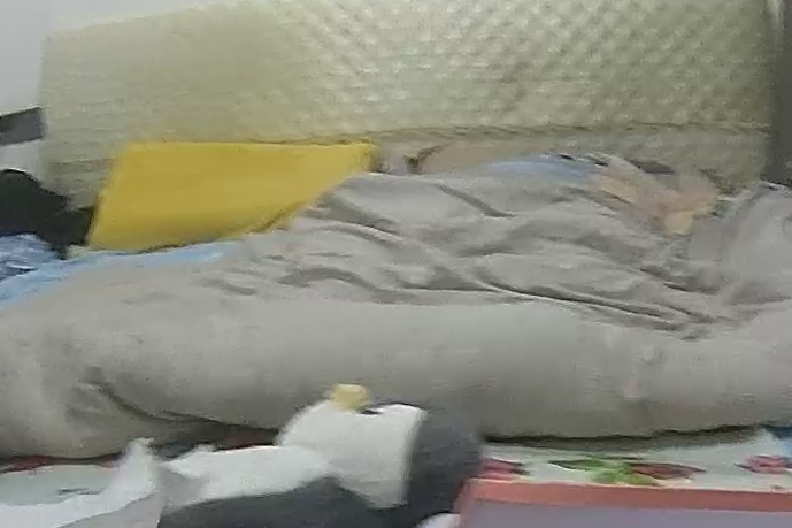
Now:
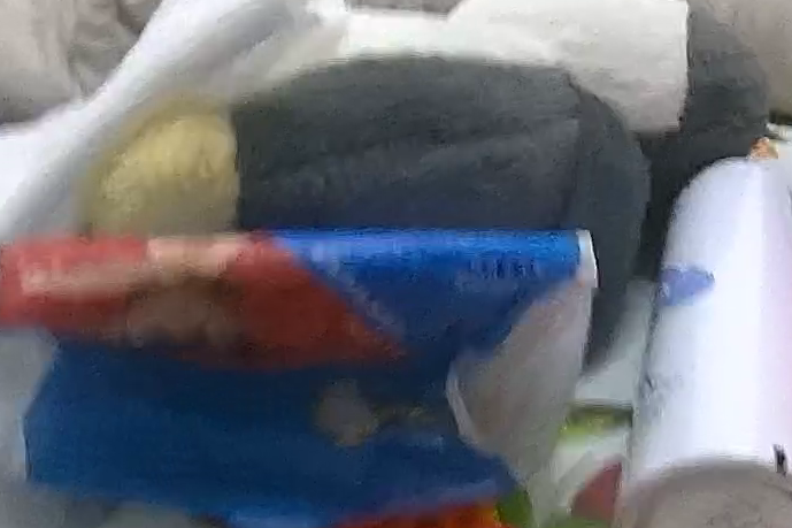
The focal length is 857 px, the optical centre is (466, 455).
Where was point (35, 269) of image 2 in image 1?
out of view
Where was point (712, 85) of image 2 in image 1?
[424, 473]
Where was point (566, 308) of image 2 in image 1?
out of view
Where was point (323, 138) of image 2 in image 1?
out of view
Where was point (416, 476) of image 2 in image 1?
out of view
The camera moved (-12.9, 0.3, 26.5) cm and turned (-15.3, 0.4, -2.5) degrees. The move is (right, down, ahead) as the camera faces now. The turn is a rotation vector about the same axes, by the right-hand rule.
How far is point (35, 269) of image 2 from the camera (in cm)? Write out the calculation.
Match in image 1: out of view, so can't triangulate
Estimated depth ≈ 16.8 cm
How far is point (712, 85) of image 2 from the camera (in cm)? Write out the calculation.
Match in image 1: (424, 473)
Lens distortion: too large to triangulate
Estimated depth ≈ 31.2 cm
